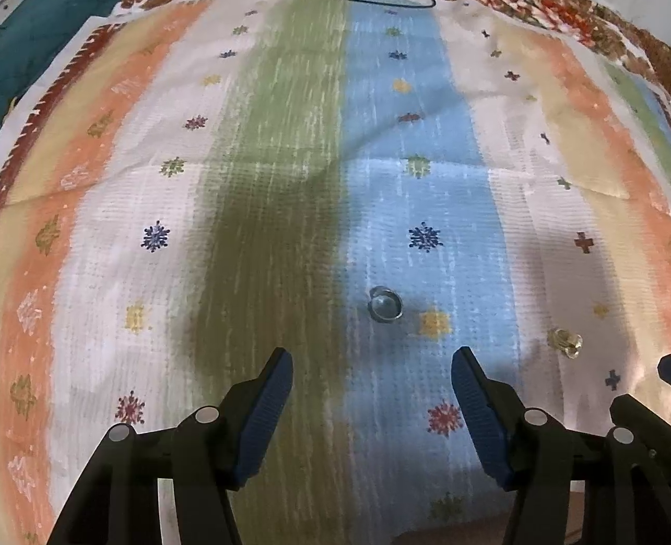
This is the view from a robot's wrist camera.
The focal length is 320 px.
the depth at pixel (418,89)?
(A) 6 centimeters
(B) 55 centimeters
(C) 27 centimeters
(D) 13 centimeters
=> C
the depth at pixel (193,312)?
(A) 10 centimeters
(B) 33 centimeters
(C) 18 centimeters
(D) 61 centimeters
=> C
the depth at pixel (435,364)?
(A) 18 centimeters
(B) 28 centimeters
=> A
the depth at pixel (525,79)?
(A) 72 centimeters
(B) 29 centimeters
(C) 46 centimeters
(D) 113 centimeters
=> B
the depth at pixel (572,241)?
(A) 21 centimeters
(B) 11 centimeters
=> A
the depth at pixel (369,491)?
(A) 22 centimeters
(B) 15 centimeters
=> B
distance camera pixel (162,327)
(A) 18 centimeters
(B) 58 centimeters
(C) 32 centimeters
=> A
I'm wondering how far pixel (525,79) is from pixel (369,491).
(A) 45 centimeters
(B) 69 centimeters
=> A
